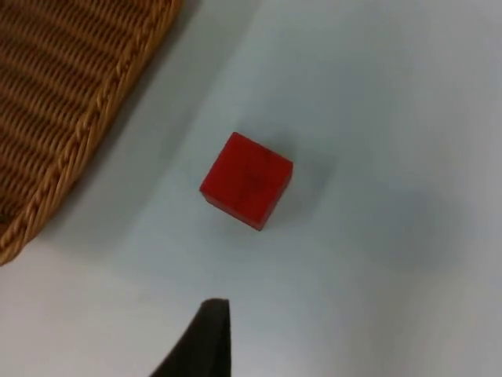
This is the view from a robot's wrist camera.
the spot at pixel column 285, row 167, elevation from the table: 4.8cm.
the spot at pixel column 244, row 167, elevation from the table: 4.8cm.
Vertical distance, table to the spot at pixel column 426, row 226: 0.0cm.
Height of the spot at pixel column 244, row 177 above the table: 4.8cm.
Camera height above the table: 36.8cm.
